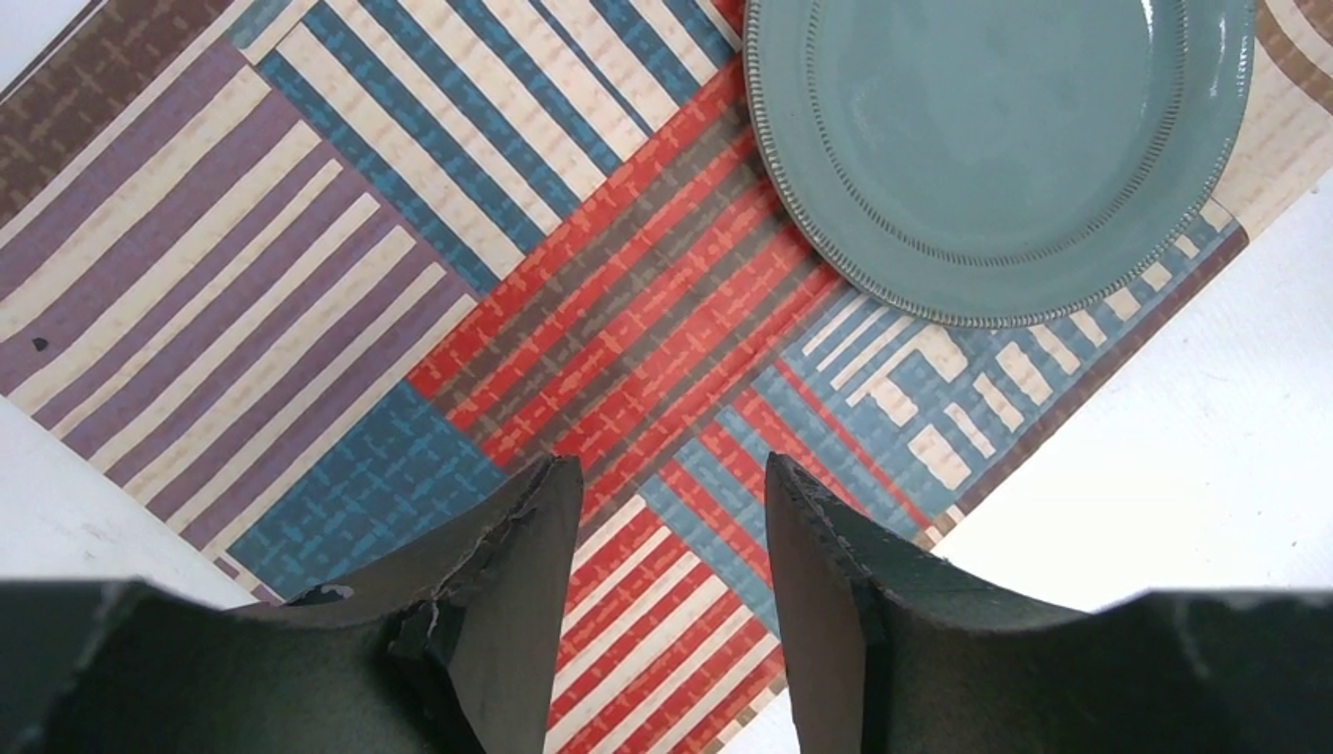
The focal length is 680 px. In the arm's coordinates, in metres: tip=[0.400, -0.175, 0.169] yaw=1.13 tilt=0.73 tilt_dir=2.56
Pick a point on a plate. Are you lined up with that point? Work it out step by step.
Plate: at (991, 142)
Spot straight below the gripper: (640, 369)
Gap right in the picture ~ 0.152 m
Gap up in the picture ~ 0.098 m
Picture right, in the arm's axes = (cos(yaw), sin(yaw)) = (cos(1.13), sin(1.13)) = (0.427, 0.904)
Picture up, in the arm's axes = (-sin(yaw), cos(yaw)) = (-0.904, 0.427)
Move = gap right * picture right + gap up * picture up = 0.152 * (0.427, 0.904) + 0.098 * (-0.904, 0.427) = (-0.024, 0.179) m
New position = tip + move = (0.400, -0.175) + (-0.024, 0.179) = (0.376, 0.004) m
Distance to move = sqrt((-0.024)**2 + 0.179**2) = 0.181 m
Lined up (within 0.02 m)? 0.181 >= 0.02, so no
